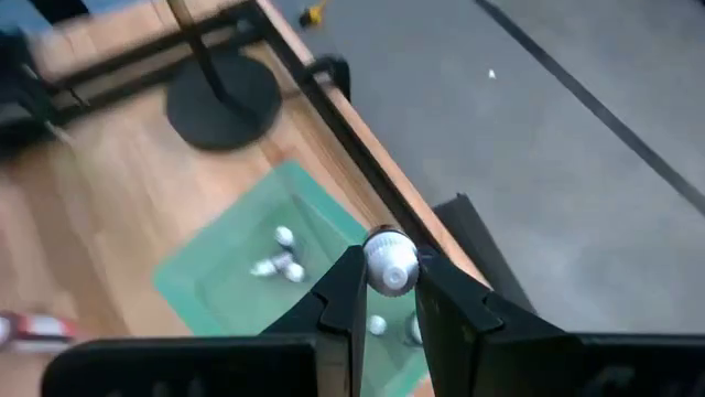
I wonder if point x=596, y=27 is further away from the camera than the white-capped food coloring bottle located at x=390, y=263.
yes
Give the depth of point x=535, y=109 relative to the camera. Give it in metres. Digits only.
1.49
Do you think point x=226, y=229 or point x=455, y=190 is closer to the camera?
point x=226, y=229
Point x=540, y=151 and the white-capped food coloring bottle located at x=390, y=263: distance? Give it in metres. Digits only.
1.52
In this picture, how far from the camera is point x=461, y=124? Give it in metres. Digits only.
1.47
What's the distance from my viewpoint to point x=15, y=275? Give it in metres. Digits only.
0.41
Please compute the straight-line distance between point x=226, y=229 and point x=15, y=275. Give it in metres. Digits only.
0.24
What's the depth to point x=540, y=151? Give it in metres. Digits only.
1.41
